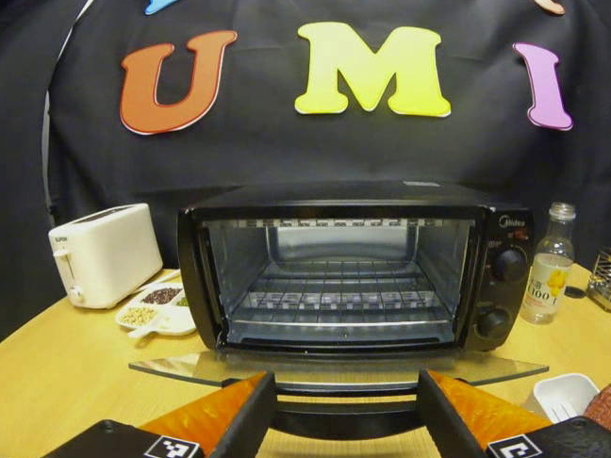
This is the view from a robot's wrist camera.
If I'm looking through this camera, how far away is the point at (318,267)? 0.468 m.
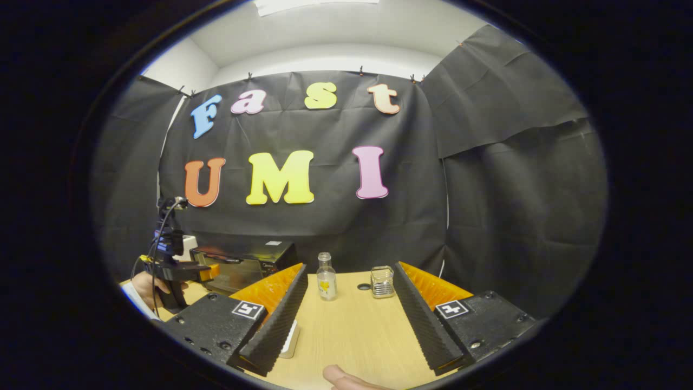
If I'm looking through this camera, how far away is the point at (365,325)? 0.362 m.
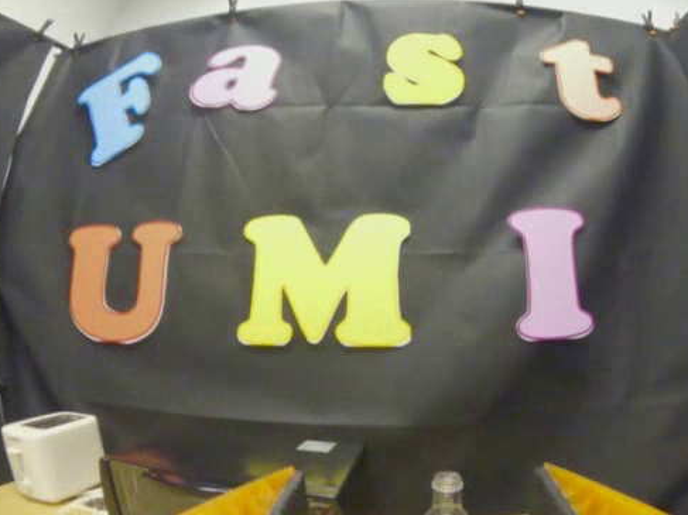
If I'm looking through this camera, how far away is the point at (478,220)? 0.892 m.
